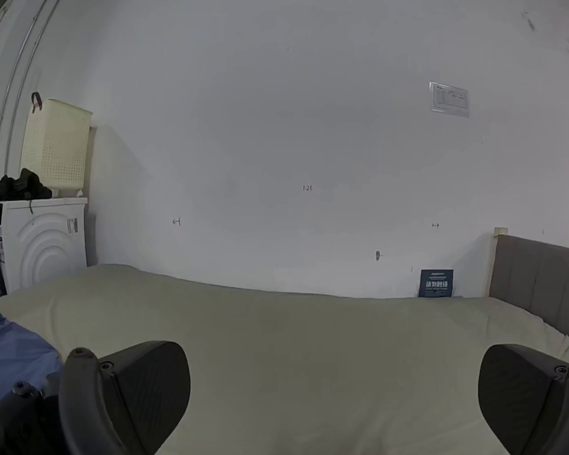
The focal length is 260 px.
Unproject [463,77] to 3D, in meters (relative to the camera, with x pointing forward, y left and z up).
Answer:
(0.958, -0.882, 0.780)

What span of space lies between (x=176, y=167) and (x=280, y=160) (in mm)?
541

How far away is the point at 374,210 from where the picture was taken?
1105mm

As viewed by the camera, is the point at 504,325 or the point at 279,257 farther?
the point at 279,257

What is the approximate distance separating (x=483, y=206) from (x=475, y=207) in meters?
0.051

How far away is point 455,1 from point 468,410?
1906 mm

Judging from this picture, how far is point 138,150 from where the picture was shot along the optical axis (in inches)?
50.17

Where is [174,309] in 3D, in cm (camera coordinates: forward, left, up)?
(86.1, 40.0, -28.6)

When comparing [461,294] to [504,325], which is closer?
[504,325]

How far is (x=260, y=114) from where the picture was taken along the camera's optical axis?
3.770 feet

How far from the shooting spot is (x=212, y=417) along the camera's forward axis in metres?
0.397

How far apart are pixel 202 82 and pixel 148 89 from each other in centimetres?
36.4

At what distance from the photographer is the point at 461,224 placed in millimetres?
1040

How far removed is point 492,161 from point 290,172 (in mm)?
1019

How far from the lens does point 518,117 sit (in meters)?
0.916

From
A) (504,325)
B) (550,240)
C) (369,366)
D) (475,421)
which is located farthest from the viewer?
(550,240)

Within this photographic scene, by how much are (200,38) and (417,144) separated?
1.301m

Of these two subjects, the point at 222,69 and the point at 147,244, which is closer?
the point at 222,69

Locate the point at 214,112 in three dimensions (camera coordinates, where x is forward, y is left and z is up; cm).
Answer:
(118.5, 36.3, 55.4)

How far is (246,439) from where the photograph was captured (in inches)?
13.86

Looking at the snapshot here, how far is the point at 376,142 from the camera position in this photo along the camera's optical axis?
3.530 ft

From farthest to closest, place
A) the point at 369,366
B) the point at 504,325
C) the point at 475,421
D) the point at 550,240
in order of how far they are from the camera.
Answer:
the point at 550,240 → the point at 504,325 → the point at 369,366 → the point at 475,421

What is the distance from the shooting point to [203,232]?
1.242m
